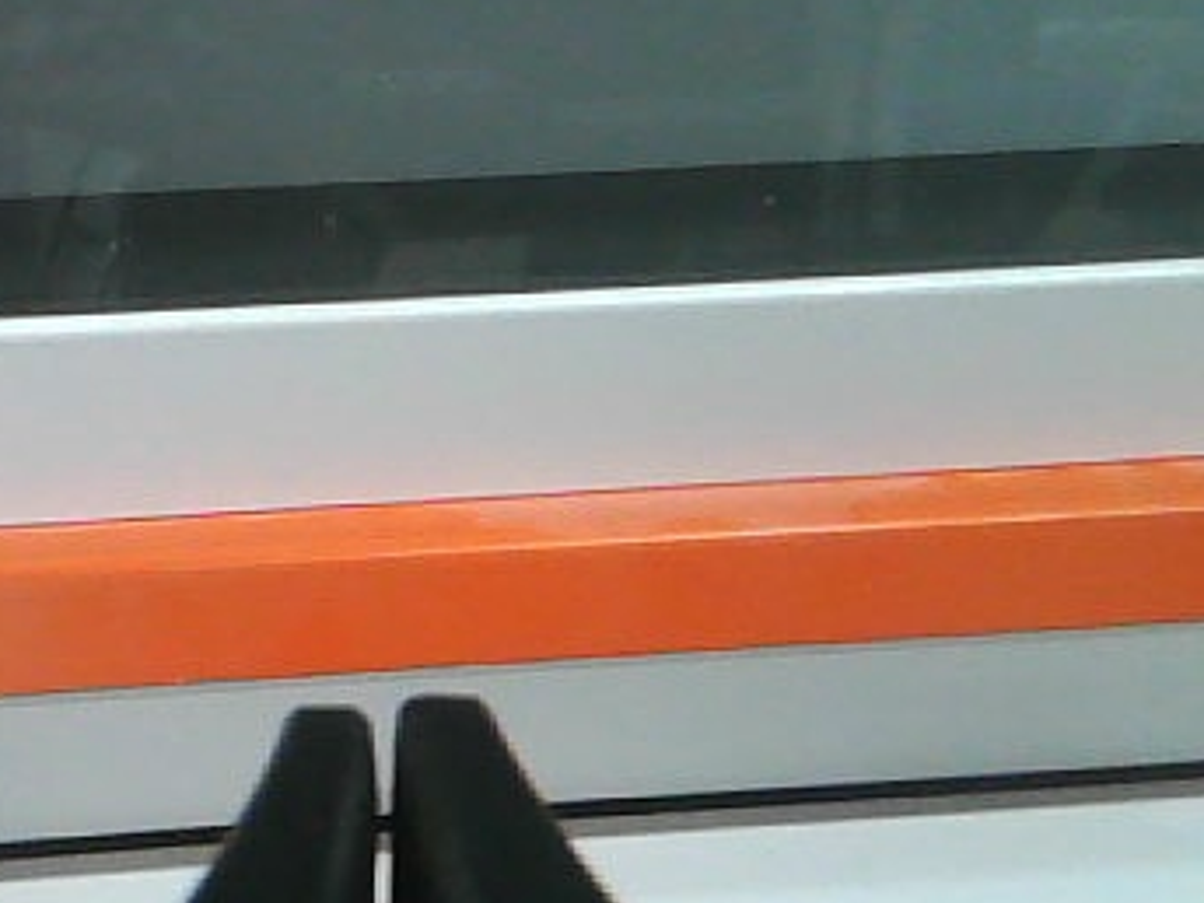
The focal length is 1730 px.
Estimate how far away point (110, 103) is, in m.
0.996
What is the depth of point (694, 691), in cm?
32.3
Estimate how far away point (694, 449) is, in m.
0.311
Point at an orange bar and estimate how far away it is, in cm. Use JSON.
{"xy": [309, 593], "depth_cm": 29.1}
